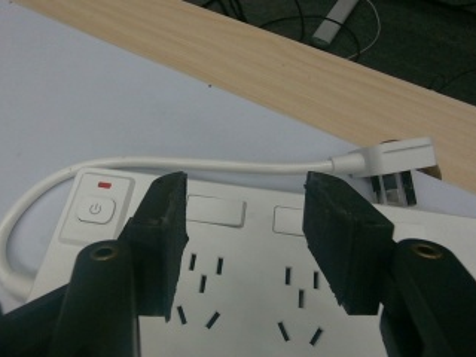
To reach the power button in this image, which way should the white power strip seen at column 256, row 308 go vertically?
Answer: up
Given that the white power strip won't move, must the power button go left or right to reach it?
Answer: right
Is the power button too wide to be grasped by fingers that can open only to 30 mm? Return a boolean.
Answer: false
